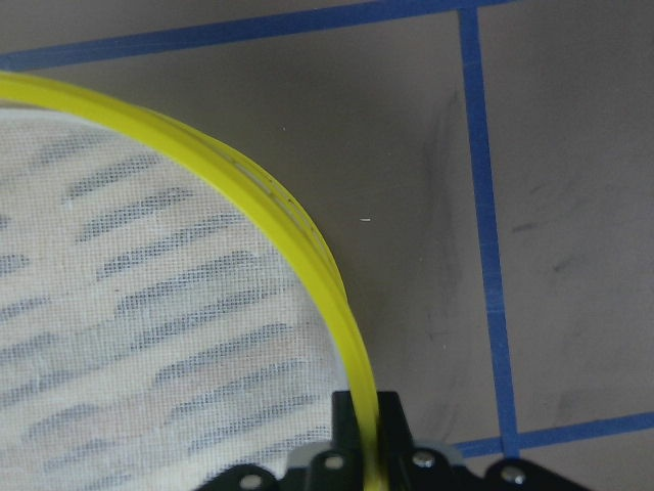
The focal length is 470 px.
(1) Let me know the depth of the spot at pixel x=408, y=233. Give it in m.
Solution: 0.247
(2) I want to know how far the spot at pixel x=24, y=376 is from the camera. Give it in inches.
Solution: 6.7
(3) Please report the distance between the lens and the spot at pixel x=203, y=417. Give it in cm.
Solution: 17.4
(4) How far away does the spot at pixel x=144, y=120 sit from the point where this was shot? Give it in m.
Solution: 0.118
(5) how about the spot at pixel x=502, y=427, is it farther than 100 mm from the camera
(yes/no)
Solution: Yes.
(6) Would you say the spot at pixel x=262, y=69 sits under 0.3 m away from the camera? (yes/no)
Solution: Yes.
